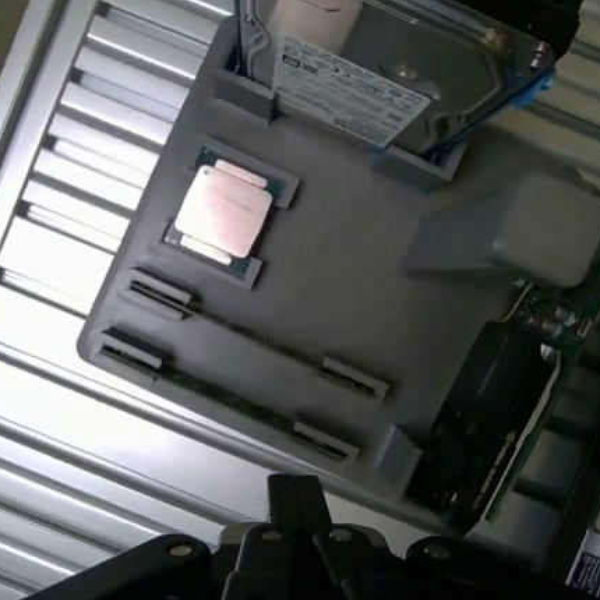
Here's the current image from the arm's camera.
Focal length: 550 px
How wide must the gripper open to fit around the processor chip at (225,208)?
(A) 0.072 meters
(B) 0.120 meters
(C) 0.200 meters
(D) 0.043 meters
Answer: (D)
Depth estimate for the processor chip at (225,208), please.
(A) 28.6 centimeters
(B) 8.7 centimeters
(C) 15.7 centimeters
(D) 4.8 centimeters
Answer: (A)
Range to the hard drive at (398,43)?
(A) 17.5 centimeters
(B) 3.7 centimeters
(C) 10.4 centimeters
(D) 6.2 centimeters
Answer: (A)
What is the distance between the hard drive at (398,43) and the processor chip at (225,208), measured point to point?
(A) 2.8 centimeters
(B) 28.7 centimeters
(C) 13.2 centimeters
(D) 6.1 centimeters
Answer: (C)
